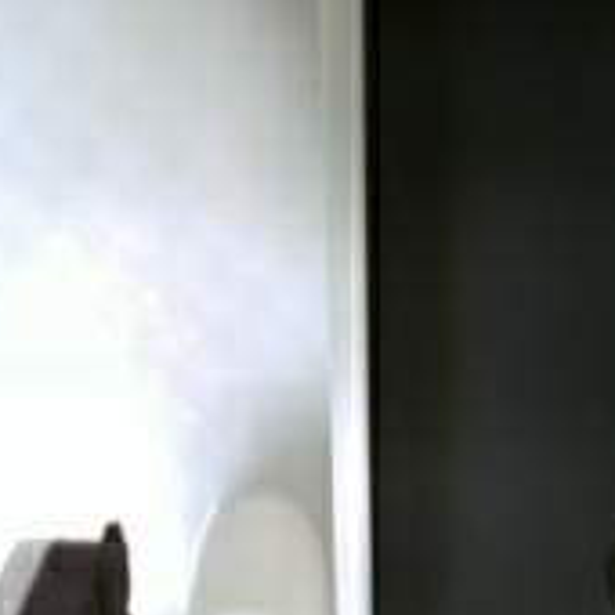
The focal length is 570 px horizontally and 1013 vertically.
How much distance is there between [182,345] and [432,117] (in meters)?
0.061

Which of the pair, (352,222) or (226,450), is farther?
(226,450)

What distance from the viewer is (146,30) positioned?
112 mm

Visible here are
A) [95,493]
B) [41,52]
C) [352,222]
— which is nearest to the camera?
[352,222]

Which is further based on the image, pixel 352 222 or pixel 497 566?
pixel 497 566

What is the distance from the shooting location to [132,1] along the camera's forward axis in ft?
0.365

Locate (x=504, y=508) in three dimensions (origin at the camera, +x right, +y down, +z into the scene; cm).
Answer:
(4.7, 2.7, 13.5)

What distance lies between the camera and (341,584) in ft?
0.348

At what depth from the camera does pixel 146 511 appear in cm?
13.8

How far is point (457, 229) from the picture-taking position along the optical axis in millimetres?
122

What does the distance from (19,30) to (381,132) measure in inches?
2.86

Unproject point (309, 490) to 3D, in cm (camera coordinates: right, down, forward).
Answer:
(0.0, 2.4, 13.3)

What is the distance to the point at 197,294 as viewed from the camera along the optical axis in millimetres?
124

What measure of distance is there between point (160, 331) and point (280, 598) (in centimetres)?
4.1

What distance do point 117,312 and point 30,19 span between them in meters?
0.037

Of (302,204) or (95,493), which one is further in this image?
(95,493)

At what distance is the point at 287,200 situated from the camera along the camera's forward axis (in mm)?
118

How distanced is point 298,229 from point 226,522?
0.042 m

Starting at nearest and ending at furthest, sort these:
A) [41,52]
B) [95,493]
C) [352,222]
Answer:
[352,222] → [41,52] → [95,493]

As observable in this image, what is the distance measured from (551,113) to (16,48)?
0.108 meters

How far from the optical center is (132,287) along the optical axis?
125 mm

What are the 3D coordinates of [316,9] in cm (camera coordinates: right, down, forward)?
(0.2, -3.3, 11.0)

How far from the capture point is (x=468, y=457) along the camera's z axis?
0.437 ft
